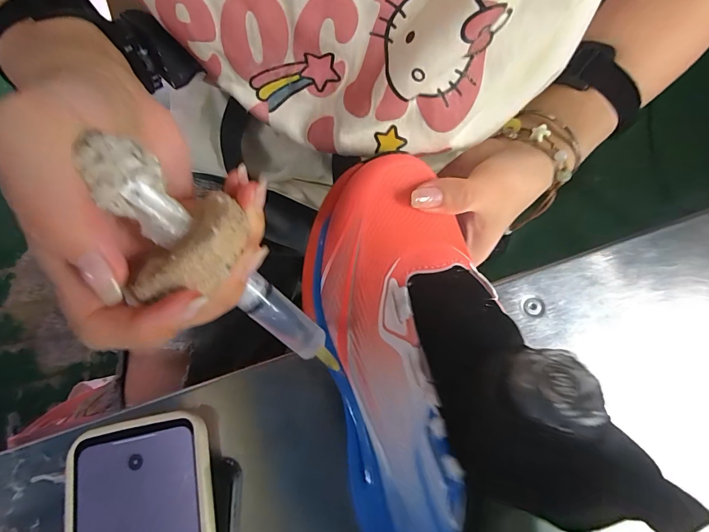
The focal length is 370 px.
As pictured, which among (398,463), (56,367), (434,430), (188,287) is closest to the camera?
(188,287)

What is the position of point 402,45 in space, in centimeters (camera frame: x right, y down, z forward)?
(2.4, -11.4, 18.8)

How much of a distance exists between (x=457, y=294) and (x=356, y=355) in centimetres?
5.9

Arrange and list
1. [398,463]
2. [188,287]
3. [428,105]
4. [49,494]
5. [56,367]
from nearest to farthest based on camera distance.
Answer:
[188,287] → [398,463] → [428,105] → [49,494] → [56,367]

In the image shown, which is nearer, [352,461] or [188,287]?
[188,287]

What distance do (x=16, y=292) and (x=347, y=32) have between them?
1.251 m

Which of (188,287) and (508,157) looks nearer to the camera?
(188,287)

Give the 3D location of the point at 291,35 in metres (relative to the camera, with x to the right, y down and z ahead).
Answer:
(-0.033, -0.121, 0.186)

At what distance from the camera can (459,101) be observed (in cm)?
21.1

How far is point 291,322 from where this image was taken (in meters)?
0.172

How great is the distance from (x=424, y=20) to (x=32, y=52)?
0.636 feet

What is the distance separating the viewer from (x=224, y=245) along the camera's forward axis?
0.422ft

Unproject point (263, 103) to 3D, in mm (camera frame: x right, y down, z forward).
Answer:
(-57, -102, 226)

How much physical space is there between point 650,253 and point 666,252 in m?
0.011

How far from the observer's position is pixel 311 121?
0.754 ft

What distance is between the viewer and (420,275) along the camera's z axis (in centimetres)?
18.8

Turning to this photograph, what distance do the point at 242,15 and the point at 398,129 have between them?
0.342 feet

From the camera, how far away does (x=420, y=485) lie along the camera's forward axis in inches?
6.61

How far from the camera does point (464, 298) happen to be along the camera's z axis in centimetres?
17.8

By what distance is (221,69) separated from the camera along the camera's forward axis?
20.5 cm

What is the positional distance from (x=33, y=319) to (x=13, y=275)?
0.450ft

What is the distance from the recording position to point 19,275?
3.293 ft

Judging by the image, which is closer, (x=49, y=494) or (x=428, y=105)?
(x=428, y=105)
